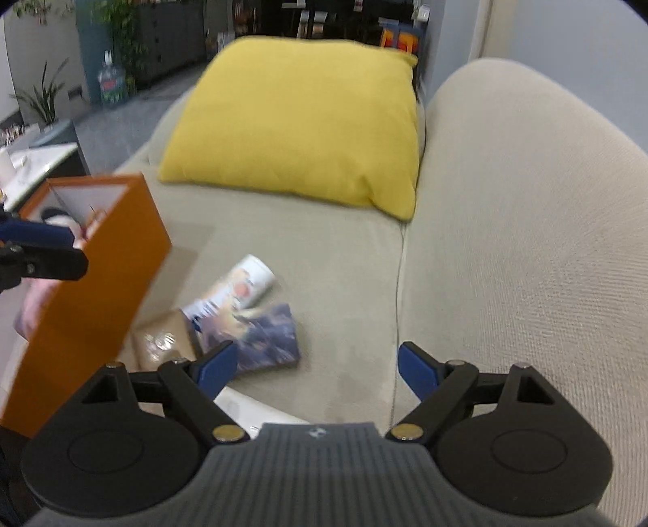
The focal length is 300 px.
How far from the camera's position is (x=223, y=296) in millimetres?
301

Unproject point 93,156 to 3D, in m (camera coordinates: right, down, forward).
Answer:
(-1.523, -0.787, 1.383)

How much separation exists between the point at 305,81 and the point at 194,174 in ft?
0.790

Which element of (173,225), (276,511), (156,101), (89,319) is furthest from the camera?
(156,101)

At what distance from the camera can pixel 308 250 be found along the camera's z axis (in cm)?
38.1

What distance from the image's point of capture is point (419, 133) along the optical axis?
46.9cm

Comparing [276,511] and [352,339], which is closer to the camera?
[276,511]

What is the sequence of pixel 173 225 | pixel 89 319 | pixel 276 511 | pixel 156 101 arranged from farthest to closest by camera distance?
pixel 156 101, pixel 173 225, pixel 89 319, pixel 276 511

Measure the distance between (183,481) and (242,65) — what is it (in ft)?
1.939

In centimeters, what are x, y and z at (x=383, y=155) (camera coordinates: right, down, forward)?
(8.1, -18.3, 41.9)

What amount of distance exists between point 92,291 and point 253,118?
33.9 cm

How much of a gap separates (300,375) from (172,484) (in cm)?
24.8

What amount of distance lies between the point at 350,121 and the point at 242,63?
247mm

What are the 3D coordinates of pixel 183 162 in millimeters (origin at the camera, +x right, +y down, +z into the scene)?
(-247, -196, 440)

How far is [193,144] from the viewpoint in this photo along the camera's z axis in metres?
0.430

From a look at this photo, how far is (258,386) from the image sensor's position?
0.878 feet

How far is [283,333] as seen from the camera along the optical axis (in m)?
0.277

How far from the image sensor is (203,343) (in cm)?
25.7

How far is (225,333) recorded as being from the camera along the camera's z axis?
10.39 inches

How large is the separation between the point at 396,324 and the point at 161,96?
9.622 ft

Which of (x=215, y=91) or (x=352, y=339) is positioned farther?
(x=215, y=91)

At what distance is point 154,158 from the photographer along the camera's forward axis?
0.575 meters

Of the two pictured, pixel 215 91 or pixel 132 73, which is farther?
pixel 132 73
